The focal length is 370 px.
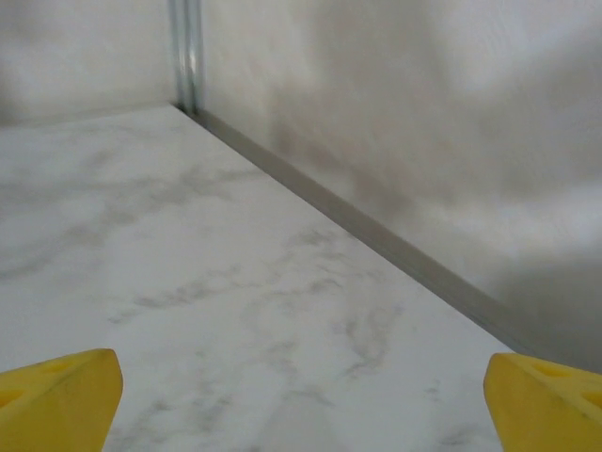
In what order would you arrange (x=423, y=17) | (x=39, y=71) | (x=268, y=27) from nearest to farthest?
(x=423, y=17), (x=268, y=27), (x=39, y=71)

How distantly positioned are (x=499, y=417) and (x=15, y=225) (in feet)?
1.145

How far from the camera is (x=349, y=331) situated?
24.9 centimetres

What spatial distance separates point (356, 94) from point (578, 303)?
0.797 ft

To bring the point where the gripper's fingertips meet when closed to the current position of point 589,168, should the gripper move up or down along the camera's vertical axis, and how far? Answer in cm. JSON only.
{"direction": "up", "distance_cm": 7.4}

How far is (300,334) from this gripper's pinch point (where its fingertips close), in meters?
0.152

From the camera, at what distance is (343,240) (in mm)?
328

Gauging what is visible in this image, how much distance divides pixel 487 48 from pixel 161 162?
0.322 meters

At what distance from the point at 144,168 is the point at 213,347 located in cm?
23.9

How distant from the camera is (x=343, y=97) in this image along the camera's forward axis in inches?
14.03

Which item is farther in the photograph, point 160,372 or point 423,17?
point 423,17

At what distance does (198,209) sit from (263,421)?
20.4cm

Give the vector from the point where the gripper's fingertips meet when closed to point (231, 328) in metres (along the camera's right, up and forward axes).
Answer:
(-0.045, -0.028, 0.147)

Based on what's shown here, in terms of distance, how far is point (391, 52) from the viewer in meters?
0.302

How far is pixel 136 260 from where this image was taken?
27.9 centimetres

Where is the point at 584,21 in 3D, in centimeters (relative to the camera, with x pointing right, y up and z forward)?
(15.8, 11.6, 20.5)

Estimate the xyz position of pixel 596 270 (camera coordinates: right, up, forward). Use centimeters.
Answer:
(19.5, -2.7, 24.1)

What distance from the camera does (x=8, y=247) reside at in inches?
10.82

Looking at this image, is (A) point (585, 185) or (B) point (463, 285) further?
(B) point (463, 285)

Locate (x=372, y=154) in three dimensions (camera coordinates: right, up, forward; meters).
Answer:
(0.069, 0.070, 0.352)

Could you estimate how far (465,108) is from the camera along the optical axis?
0.890ft

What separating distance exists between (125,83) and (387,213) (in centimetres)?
41.5

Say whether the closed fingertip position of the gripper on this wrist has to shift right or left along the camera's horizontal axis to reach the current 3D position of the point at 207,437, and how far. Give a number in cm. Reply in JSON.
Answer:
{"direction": "left", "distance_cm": 4.8}

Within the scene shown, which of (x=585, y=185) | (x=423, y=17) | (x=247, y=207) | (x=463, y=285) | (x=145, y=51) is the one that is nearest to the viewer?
(x=585, y=185)

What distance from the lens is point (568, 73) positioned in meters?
0.218

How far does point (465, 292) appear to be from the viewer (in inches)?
12.61

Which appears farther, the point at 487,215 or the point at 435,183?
the point at 435,183
